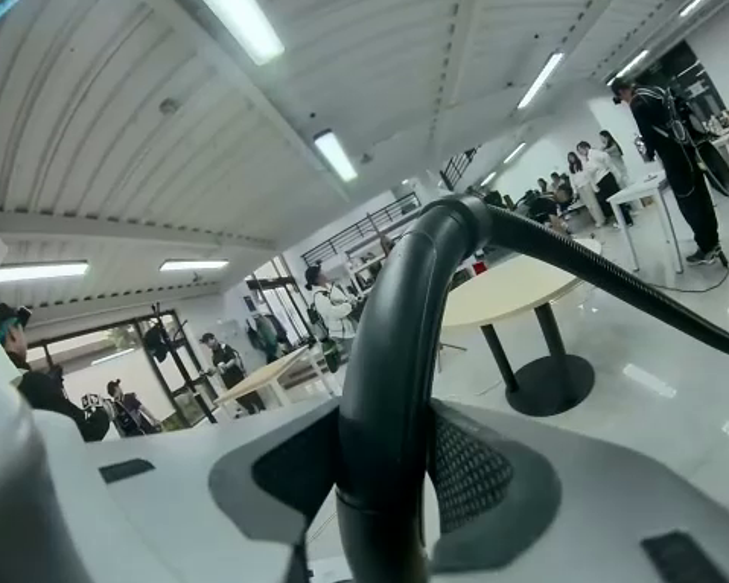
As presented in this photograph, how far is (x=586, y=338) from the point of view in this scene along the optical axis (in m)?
1.205

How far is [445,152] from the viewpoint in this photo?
414.8cm

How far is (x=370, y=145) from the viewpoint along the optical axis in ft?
9.634

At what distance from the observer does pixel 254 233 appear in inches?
153.50

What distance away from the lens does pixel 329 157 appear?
2326 mm

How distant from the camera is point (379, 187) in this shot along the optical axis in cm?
438.9

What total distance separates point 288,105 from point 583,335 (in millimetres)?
3144

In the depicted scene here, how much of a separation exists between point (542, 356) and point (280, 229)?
438.1 cm

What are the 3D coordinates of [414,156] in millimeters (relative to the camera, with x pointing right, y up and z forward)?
(913, 2563, 3924)

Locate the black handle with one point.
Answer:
(388, 398)

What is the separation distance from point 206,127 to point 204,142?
174 mm

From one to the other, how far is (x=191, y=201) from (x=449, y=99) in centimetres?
337.0

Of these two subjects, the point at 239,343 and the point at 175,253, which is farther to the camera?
the point at 239,343

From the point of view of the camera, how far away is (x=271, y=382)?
2.237 meters

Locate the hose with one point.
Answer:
(632,282)

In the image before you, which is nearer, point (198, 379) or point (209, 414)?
point (209, 414)

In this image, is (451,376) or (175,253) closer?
(451,376)

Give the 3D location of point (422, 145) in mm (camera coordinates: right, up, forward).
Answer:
(989, 2602, 3617)

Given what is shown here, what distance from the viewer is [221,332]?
4.378 metres
